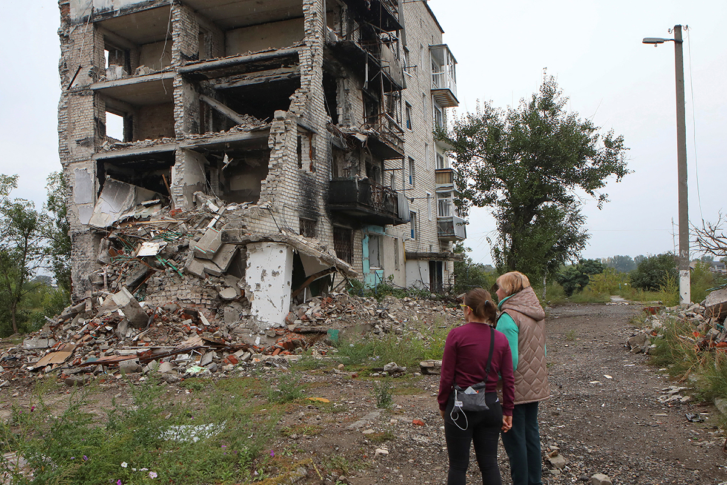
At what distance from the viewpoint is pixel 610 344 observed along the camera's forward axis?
1149cm

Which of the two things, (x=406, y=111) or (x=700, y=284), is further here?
(x=406, y=111)

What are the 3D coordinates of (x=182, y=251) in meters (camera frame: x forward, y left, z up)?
(12.45, 4.56, -0.24)

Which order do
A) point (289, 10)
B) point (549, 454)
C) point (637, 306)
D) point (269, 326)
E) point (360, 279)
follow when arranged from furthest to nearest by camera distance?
point (637, 306) > point (289, 10) > point (360, 279) > point (269, 326) > point (549, 454)

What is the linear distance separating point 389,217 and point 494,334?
15589 millimetres

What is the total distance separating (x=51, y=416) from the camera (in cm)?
371

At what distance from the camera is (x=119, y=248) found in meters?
14.3

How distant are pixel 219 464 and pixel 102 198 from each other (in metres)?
16.4

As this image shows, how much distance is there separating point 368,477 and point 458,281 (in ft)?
79.1

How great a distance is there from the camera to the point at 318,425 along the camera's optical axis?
5360 millimetres

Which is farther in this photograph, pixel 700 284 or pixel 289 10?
pixel 289 10

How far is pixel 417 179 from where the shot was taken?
25.3 metres

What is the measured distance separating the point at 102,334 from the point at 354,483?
8.57 m

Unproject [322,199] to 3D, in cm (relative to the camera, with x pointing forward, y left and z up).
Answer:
(1602, 134, 137)

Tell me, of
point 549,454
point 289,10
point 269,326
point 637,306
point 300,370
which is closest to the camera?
point 549,454

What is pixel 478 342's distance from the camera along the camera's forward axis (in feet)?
10.5

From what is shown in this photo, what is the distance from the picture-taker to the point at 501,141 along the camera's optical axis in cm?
2244

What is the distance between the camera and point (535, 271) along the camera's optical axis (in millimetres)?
21041

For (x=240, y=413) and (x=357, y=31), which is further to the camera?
(x=357, y=31)

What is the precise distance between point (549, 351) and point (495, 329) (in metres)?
8.73

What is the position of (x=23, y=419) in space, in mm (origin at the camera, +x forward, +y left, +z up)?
(3972, 2781, -1447)

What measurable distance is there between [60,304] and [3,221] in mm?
4216

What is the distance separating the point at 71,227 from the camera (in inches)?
711
